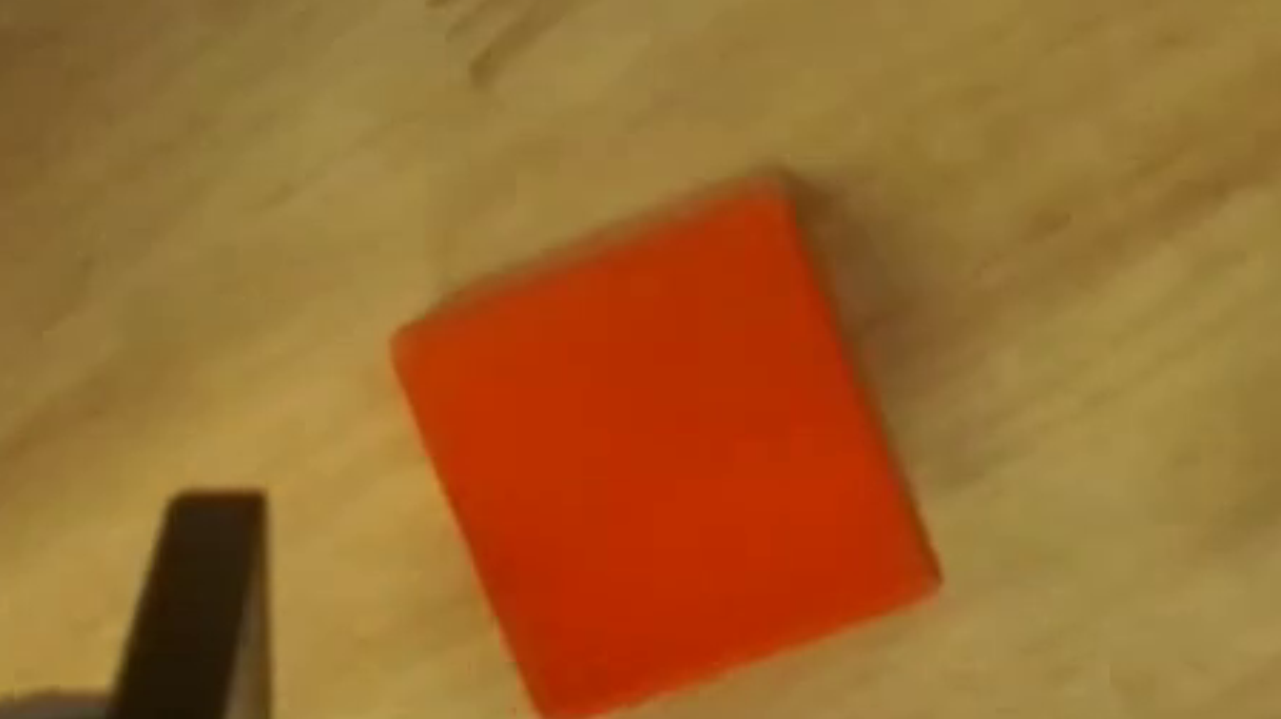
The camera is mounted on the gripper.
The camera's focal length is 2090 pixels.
Q1. the red-orange block, width
A1. approx. 3.1 cm

